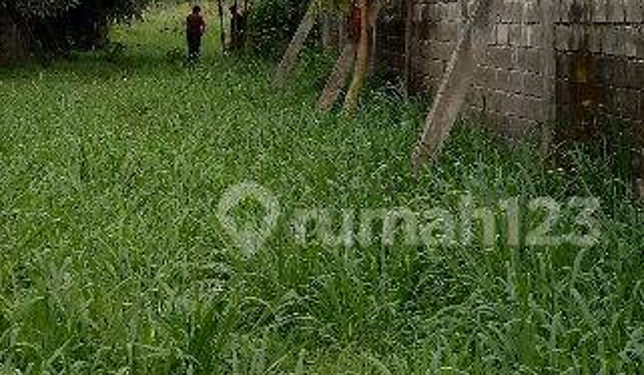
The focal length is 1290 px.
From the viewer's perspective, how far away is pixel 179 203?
6347 millimetres

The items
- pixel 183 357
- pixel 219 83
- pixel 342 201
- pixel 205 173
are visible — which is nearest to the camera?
pixel 183 357

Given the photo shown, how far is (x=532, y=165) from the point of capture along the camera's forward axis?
646cm

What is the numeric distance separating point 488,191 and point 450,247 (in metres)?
0.74

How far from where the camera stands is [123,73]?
18262 millimetres

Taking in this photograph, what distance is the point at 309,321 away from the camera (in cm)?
463

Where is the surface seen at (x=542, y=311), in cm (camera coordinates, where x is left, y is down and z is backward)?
(-70, 39, -402)

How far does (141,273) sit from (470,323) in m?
1.43

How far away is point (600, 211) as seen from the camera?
565 cm

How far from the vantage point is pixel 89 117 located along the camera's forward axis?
1077cm

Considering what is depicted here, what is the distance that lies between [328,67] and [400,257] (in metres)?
9.01

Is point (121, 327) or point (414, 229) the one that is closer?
point (121, 327)

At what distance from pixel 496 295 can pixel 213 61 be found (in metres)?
14.9

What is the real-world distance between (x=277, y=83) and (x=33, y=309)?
29.6ft

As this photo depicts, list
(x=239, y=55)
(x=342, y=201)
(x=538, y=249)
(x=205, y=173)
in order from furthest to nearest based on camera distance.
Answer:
(x=239, y=55)
(x=205, y=173)
(x=342, y=201)
(x=538, y=249)

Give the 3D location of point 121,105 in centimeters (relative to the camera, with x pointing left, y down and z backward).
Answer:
(188, -77, -1229)

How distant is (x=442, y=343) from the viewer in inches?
165

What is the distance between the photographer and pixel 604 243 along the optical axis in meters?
4.89

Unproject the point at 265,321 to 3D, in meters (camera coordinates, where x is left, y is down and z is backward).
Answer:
(0.21, 0.50, -4.81)

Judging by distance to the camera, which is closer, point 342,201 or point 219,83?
point 342,201

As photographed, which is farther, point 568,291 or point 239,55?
point 239,55

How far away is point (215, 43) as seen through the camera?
29.1 meters

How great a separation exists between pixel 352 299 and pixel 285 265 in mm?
396
